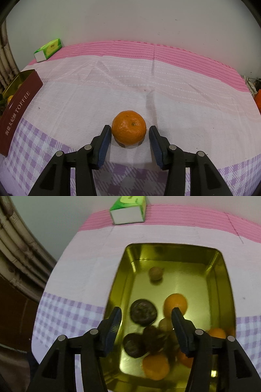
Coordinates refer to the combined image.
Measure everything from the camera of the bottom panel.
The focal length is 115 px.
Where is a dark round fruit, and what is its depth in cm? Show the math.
Position in the image: (143, 312)
Opposite edges: (130, 307), (156, 318)
Span in pixels = √((156 - 130)² + (318 - 307)²) = 28 px
True span ≈ 4.2 cm
Depth = focal length · true span / span in pixels = 115 · 4.2 / 28 = 17.2 cm
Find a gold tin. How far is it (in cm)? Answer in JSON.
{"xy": [229, 287], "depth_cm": 13.5}
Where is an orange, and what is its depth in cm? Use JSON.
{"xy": [176, 304], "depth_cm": 14.9}
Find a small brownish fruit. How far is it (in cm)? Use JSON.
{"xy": [155, 273], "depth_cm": 19.3}
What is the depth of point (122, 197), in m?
0.310
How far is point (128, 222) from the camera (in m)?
0.312
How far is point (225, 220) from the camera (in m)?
0.288
